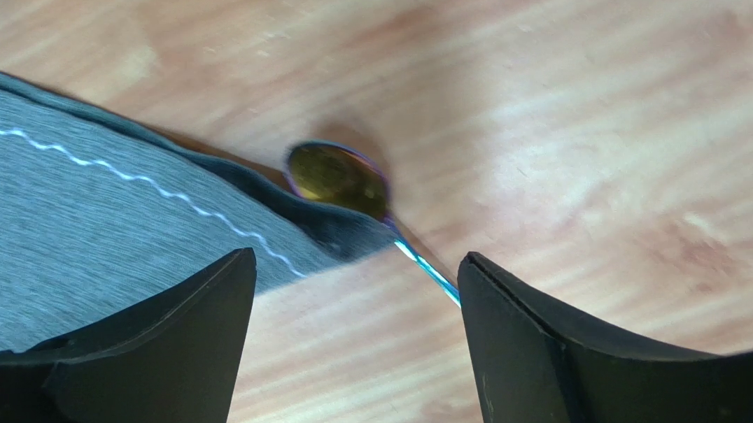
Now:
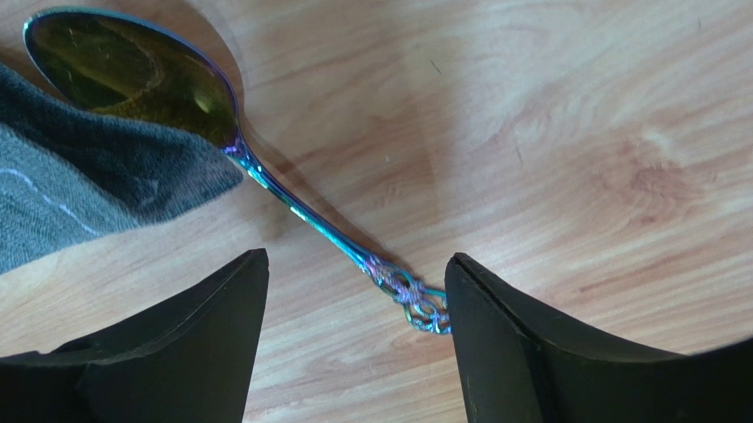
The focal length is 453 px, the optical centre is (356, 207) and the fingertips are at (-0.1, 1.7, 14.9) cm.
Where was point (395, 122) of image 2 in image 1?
[496, 209]
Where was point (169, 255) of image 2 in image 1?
[329, 304]
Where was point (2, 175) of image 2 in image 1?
[247, 237]
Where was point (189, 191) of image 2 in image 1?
[364, 245]
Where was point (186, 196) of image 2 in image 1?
[363, 248]
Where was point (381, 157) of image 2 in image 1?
[485, 234]
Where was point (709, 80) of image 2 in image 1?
[730, 179]
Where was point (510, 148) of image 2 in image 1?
[581, 228]
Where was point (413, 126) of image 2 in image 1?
[508, 212]
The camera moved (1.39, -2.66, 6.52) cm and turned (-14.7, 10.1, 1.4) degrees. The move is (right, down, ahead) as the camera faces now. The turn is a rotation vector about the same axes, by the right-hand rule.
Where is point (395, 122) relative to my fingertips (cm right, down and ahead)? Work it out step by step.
Match in image 1: (496, 209)
Lens distortion: small
Without the rotation = (496, 209) rotated by (14.7, -10.1, -1.4) degrees = (414, 90)
Shift in y = 90 − 122 = -32 px
Pixels from centre = 90 − 207 = -117 px
Depth = (focal length × move down − pixels from centre × move ahead) ÷ shift = (453 × (-2.66) − (-117) × 6.52) ÷ (-32) = (-1204.98 − (-762.84)) ÷ (-32) = -442.14 ÷ (-32) = 13.8 cm
Right of the camera = (x − centre x) × depth ÷ focal length = (395 − 356) × 13.8 ÷ 453 = 1.2 cm
Down from the camera = (y − centre y) × depth ÷ focal length = (122 − 207) × 13.8 ÷ 453 = -2.6 cm
From the fingertips = (right, down, depth) − fingertips = (1.2, -2.6, 13.8) − (-0.1, 1.7, 14.9) = (1.3, -4.3, -1.1) cm
Between the fingers? no
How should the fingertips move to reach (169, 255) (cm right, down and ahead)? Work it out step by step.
Match in image 1: (329, 304)
Lens distortion: small
Without the rotation = (329, 304) rotated by (14.7, -10.1, -1.4) degrees = (249, 189)
Shift in x = 249 − 169 = 80 px
Pixels from centre = 249 − 356 = -107 px
Depth = (focal length × move right − pixels from centre × move ahead) ÷ shift = (453 × 1.39 − (-107) × 6.52) ÷ 80 = (629.67 − (-697.64)) ÷ 80 = 1327.31 ÷ 80 = 16.6 cm
Right of the camera = (x − centre x) × depth ÷ focal length = (169 − 356) × 16.6 ÷ 453 = -6.9 cm
Down from the camera = (y − centre y) × depth ÷ focal length = (255 − 207) × 16.6 ÷ 453 = 1.8 cm
From the fingertips = (right, down, depth) − fingertips = (-6.9, 1.8, 16.6) − (-0.1, 1.7, 14.9) = (-6.8, 0.1, 1.7) cm
Between the fingers? no
